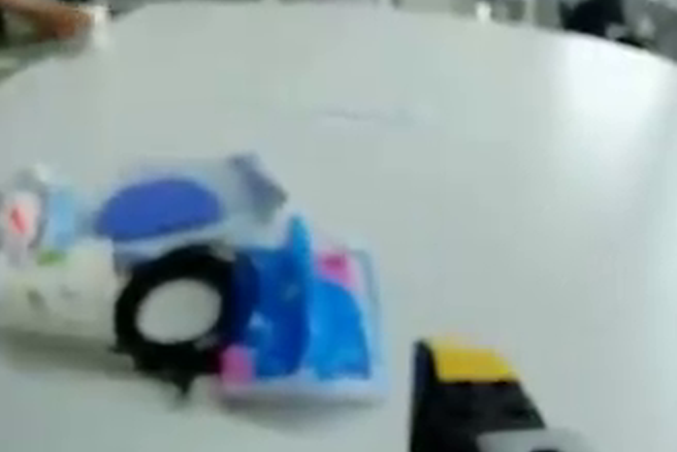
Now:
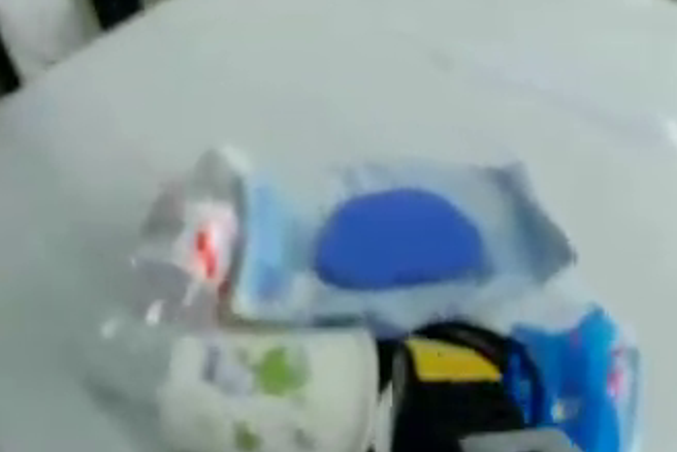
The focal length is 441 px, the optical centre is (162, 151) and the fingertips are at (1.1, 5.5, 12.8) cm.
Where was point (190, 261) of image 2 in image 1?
[7, 229]
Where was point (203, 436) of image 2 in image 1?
[10, 305]
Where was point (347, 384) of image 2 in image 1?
[92, 260]
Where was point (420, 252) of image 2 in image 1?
[170, 212]
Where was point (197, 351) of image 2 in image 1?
[5, 259]
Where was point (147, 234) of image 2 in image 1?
out of view
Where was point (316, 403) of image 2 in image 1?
[73, 270]
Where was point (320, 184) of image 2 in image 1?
[104, 184]
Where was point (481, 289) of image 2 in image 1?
[216, 229]
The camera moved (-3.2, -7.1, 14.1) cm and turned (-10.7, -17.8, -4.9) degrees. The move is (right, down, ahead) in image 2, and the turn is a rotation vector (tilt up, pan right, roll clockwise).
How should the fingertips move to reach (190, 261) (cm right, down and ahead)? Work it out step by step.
In image 1: (7, 229)
Lens distortion: small
Without the rotation = (7, 229) rotated by (10.7, 17.8, 4.9) degrees = (149, 136)
Parallax in y = 136 - 261 = -125 px
Pixels from centre = 136 - 151 = -15 px
Depth = (focal length * move down - pixels from centre * move ahead) / parallax = (441 * (-7.1) - (-15) * 14.1) / (-125) = (-3131.1 - (-211.5)) / (-125) = -2919.6 / (-125) = 23.4 cm
Right of the camera ~ 1.5 cm
Down from the camera ~ 6.0 cm
Offset = (right, down, depth) - fingertips = (1.5, 6.0, 23.4) - (1.1, 5.5, 12.8) = (0.4, 0.5, 10.6) cm
Between the fingers? no
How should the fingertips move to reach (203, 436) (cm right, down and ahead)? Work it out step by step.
In image 1: (10, 305)
Lens distortion: too large to triangulate
Depth ~ 14.4 cm
Right of the camera ~ 1.6 cm
Down from the camera ~ 11.0 cm
Offset = (right, down, depth) - fingertips = (1.6, 11.0, 14.4) - (1.1, 5.5, 12.8) = (0.5, 5.5, 1.6) cm
Between the fingers? no
